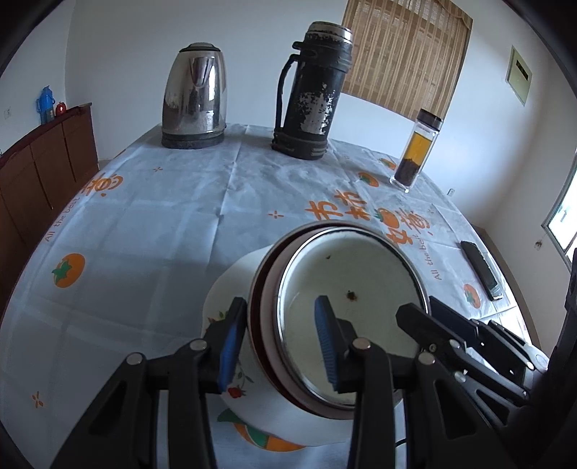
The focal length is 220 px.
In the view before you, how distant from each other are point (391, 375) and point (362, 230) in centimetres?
9.8

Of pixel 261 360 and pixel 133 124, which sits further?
pixel 133 124

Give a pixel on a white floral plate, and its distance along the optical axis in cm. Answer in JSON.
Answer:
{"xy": [230, 281], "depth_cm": 16.9}

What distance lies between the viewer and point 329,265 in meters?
0.15

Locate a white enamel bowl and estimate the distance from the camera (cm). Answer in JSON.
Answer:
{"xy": [353, 274], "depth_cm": 15.3}

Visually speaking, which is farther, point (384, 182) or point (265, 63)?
point (265, 63)

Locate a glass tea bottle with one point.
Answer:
[414, 152]

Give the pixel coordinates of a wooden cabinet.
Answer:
[39,173]

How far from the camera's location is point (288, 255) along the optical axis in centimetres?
11.4

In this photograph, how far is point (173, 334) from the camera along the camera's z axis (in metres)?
0.17

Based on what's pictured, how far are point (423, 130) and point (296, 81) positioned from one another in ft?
1.01

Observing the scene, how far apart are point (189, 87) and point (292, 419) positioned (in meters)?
0.53

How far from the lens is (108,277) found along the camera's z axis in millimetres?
184

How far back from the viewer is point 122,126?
1.40 m

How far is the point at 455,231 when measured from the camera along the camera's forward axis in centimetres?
41.8

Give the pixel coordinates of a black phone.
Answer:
[481,269]

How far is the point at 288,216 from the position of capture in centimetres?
31.1

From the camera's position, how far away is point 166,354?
15.3 centimetres

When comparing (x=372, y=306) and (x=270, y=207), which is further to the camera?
(x=270, y=207)

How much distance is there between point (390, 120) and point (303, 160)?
1.62 m

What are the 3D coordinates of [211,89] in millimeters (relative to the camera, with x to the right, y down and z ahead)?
(-149, -335, 365)

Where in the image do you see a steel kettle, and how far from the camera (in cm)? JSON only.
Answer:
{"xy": [194, 97], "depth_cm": 35.7}

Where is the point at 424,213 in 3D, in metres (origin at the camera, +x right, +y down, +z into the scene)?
(0.328, -0.076, 0.429)
